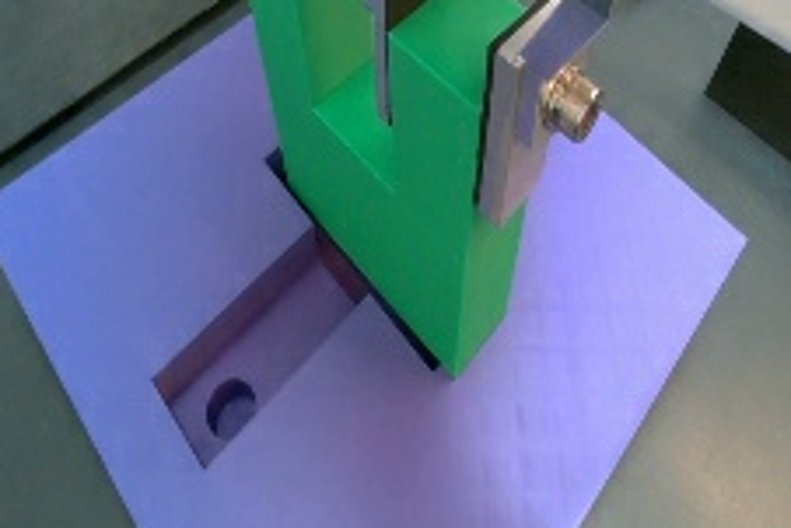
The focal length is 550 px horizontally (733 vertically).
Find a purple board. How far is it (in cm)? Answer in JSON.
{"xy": [386, 519], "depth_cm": 18.0}
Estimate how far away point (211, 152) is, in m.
0.239
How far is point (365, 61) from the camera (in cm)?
20.2
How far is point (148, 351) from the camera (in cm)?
20.0
